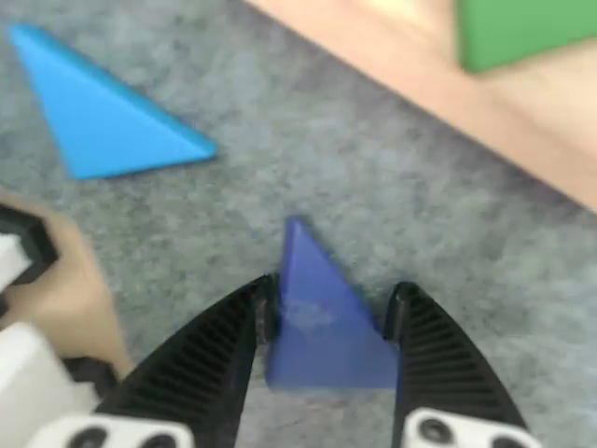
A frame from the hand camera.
farther of the spot at 71,36 and the spot at 66,244:
The spot at 66,244
depth of the spot at 329,116:
4.1 in
distance camera to the spot at 511,410:
3.2 in
camera proximity the spot at 284,426 vs the spot at 285,130:
The spot at 285,130
real distance the spot at 329,116 to the spot at 71,36:
2.4 in
distance camera to the spot at 578,288:
5.0 in
